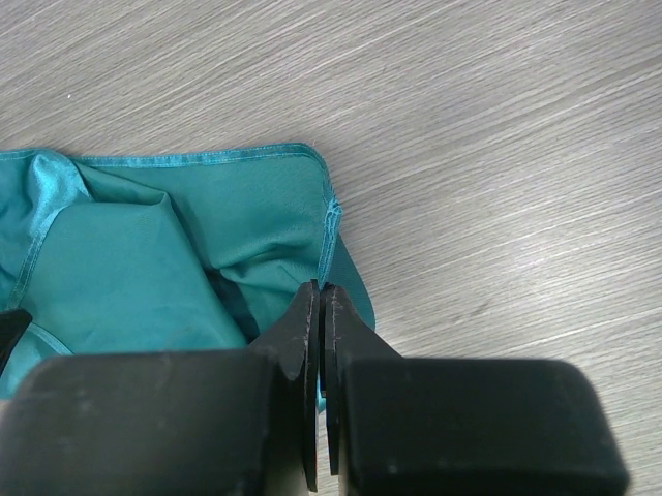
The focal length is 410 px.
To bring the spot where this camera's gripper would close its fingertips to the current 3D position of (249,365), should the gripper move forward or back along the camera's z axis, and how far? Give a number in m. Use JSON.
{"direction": "back", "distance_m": 0.113}

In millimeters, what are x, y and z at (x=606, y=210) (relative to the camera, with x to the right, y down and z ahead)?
(170, -23, 249)

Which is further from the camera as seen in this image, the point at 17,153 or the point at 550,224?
the point at 17,153

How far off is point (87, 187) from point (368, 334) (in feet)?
0.948

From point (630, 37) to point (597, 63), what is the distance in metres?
0.022

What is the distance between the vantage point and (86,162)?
30.6cm

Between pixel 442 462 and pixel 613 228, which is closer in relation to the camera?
pixel 442 462

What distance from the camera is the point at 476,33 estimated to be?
25.3cm

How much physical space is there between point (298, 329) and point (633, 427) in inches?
10.75

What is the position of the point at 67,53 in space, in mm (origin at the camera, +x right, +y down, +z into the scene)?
(-200, -147, 303)

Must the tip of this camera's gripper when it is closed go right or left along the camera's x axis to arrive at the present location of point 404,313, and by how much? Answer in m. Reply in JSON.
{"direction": "right", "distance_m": 0.052}

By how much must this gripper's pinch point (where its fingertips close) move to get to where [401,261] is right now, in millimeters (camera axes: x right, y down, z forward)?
(49, -8, 124)

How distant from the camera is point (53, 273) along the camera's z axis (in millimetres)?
306

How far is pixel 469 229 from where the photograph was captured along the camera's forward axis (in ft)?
0.866

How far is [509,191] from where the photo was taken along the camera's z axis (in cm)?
25.8

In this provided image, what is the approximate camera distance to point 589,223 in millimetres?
251

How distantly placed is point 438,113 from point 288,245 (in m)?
0.131

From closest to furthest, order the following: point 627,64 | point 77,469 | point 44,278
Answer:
point 77,469 < point 627,64 < point 44,278

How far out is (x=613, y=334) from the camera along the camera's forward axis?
0.833 ft

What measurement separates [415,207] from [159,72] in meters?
0.207

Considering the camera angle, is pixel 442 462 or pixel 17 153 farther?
pixel 17 153

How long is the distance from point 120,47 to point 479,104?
259 mm

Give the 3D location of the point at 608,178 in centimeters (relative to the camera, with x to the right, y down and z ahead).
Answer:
(17.0, -4.3, 24.7)

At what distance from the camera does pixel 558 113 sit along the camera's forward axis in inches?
9.82

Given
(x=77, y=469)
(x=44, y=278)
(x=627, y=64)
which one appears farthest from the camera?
(x=44, y=278)

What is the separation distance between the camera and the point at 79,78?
0.994 feet

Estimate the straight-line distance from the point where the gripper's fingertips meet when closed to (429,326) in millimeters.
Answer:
146
